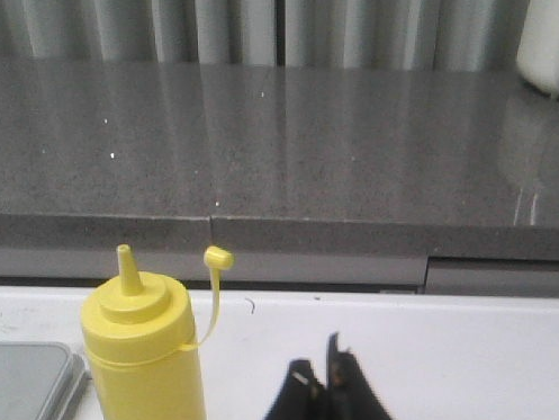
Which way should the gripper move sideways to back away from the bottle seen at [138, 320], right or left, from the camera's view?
right

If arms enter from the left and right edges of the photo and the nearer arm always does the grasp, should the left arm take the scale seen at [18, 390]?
yes

